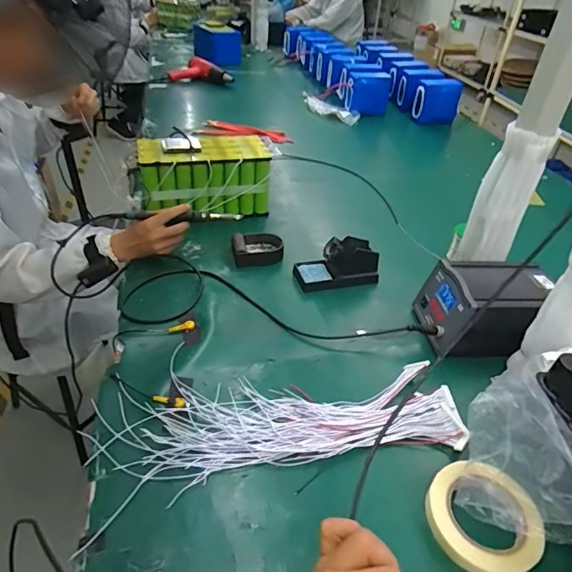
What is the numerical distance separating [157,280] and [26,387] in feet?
2.570

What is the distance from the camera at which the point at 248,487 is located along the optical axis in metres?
0.499

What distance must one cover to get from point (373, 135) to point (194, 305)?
1.250 metres

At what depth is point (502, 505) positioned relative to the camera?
1.587ft

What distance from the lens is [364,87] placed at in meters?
1.588

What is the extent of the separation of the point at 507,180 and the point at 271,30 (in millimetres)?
2310

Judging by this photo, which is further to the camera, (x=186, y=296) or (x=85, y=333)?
(x=85, y=333)

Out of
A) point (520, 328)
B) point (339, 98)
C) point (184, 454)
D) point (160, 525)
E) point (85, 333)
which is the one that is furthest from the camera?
point (339, 98)

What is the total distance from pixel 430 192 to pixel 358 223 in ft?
3.221

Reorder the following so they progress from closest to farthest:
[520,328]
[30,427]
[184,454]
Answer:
[184,454] < [520,328] < [30,427]

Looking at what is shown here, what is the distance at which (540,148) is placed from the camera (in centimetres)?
62.3

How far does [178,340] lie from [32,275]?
0.339 metres

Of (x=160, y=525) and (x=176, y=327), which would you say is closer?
(x=160, y=525)

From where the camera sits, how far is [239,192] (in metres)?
0.955

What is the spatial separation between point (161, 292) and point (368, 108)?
48.58 inches

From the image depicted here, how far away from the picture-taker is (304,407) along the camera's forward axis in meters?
0.582

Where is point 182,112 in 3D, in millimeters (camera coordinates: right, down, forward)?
(-385, -645, 1626)

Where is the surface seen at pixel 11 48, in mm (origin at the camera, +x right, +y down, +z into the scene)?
(-412, -356, 657)

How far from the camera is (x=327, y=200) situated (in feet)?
3.588

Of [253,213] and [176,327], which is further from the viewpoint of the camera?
[253,213]

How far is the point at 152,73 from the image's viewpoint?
200.5 cm

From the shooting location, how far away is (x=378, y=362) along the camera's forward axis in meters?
0.666

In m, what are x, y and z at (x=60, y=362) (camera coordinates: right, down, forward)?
(-0.503, 0.169, 0.975)
